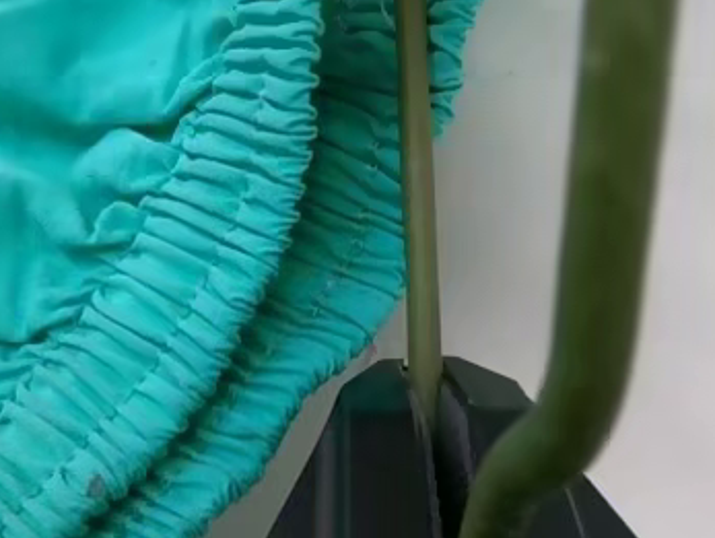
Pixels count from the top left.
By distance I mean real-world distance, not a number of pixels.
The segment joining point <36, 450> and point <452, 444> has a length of 41 mm.
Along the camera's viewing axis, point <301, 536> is 64 mm out.
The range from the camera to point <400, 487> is 68 mm.
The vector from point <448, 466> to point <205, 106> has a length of 47 mm.
